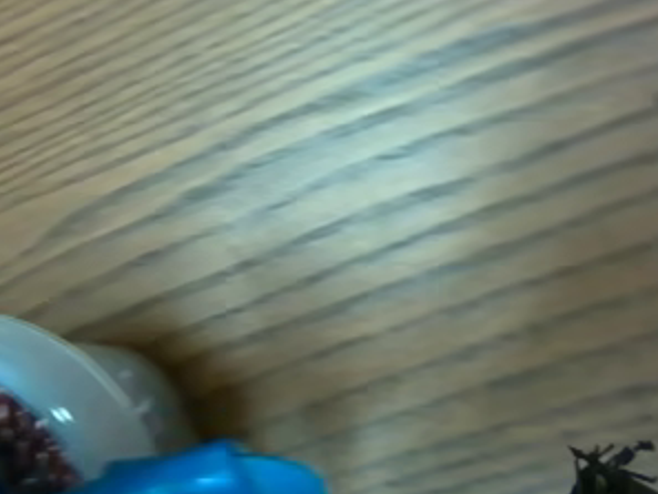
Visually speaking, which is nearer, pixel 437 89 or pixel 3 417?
pixel 3 417

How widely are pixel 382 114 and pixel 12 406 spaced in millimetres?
110

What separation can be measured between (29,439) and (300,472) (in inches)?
2.47

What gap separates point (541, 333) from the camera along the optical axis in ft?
0.592

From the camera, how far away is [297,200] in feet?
0.617

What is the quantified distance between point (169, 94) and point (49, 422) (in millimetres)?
100

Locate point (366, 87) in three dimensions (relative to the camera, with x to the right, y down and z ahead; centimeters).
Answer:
(0.9, -4.0, 18.3)

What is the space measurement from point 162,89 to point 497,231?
0.095m

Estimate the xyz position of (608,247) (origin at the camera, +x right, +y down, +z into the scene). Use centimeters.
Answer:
(6.3, 0.0, 17.7)

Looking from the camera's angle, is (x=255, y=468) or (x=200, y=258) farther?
(x=200, y=258)

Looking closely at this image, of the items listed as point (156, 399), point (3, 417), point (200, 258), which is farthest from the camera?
point (200, 258)

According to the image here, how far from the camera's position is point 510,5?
0.176 metres

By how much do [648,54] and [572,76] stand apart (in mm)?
16

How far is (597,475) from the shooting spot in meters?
0.097

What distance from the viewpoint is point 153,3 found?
19.1 cm

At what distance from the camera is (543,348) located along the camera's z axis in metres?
0.181

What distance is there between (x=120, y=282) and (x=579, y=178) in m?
0.121

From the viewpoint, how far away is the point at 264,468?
0.364 feet

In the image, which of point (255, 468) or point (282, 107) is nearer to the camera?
point (255, 468)

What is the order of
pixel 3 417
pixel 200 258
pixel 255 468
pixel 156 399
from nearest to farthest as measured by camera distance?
pixel 255 468
pixel 3 417
pixel 156 399
pixel 200 258

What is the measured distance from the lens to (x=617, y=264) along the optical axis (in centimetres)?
17.6

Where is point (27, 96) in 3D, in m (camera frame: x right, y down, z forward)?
(-0.088, -0.044, 0.199)

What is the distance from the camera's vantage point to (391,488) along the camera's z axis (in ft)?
0.622
